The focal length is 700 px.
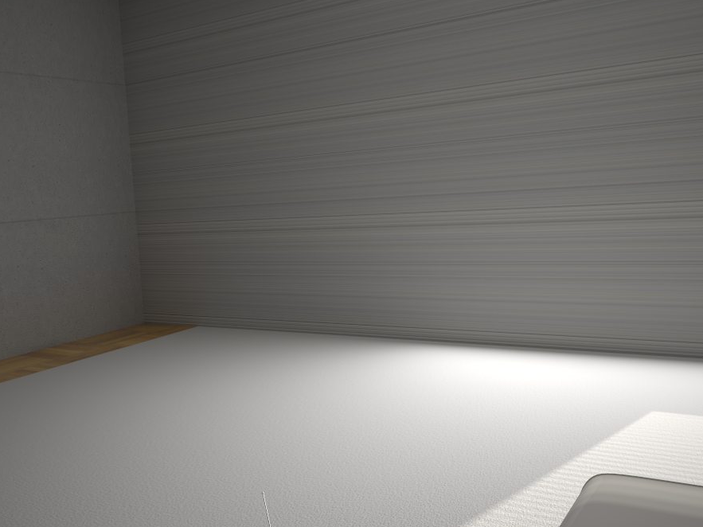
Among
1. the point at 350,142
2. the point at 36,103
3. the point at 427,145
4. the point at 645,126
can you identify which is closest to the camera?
the point at 645,126

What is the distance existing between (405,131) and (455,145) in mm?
418

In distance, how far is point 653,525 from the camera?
4.41 ft

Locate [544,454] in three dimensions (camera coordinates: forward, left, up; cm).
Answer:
(303, -82, -81)

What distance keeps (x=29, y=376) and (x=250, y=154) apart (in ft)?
7.92

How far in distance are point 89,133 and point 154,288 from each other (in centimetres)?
157

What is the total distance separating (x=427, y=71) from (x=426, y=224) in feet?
3.66

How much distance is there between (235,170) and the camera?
609 cm

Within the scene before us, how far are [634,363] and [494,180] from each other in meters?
1.49

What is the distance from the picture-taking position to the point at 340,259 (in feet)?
18.5

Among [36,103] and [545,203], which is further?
[36,103]

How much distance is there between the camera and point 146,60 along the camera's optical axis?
21.3ft

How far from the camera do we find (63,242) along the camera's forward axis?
6.16m

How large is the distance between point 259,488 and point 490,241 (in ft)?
8.70

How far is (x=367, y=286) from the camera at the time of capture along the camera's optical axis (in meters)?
5.53

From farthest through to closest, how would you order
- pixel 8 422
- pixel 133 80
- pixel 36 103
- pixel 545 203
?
pixel 133 80
pixel 36 103
pixel 545 203
pixel 8 422

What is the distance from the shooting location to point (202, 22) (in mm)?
6083

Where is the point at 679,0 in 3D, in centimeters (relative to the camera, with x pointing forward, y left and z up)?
(409, -196, 157)

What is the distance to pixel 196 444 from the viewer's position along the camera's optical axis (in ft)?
11.4

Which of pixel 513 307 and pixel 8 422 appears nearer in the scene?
pixel 8 422

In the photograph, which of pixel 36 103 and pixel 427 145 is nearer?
pixel 427 145

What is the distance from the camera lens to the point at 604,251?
453cm

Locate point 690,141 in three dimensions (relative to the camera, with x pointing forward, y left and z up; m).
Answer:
(4.17, -2.04, 0.73)
